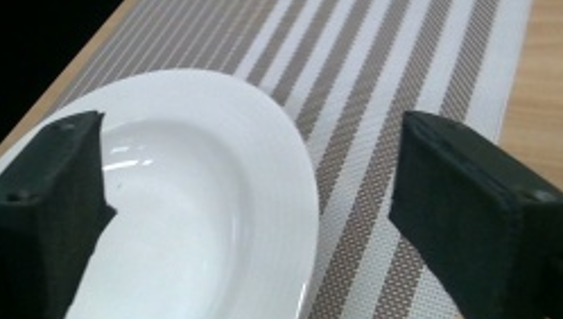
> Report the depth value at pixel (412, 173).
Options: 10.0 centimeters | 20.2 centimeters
10.0 centimeters
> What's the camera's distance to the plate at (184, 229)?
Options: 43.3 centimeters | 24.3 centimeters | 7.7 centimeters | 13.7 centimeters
24.3 centimeters
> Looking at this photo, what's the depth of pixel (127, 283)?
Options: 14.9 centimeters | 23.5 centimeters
23.5 centimeters
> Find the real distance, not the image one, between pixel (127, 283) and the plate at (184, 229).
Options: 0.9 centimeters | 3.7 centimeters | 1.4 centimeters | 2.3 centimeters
3.7 centimeters
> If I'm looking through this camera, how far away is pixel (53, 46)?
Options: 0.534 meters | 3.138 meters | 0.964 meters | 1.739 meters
0.964 meters
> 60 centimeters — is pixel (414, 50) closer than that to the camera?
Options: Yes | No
Yes
